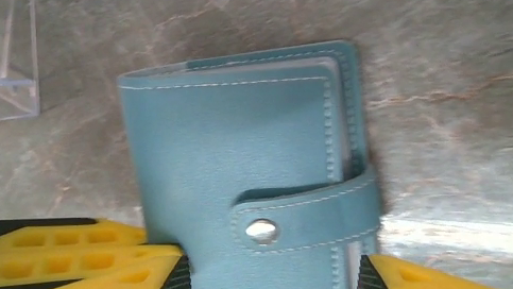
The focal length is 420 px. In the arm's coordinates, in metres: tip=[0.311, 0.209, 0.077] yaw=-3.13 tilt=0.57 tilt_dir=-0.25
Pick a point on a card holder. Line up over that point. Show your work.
Card holder: at (257, 175)
Going straight down, the gripper lands at: (351, 189)
Error right in the image ≈ -0.028 m
Error up in the image ≈ 0.002 m
Image right, in the arm's axes = (cos(yaw), sin(yaw)) = (cos(-3.13), sin(-3.13)) = (-1.000, -0.012)
Image up, in the arm's axes = (-sin(yaw), cos(yaw)) = (0.012, -1.000)
Move = error right × image right + error up × image up = -0.028 × (-1.000, -0.012) + 0.002 × (0.012, -1.000) = (0.028, -0.002) m
Target = tip + move = (0.311, 0.209) + (0.028, -0.002) = (0.339, 0.207) m
Length of the move = √(0.028² + (-0.002)²) = 0.028 m
Lined up before moving (within 0.02 m)? 0.028 ≥ 0.02, so no
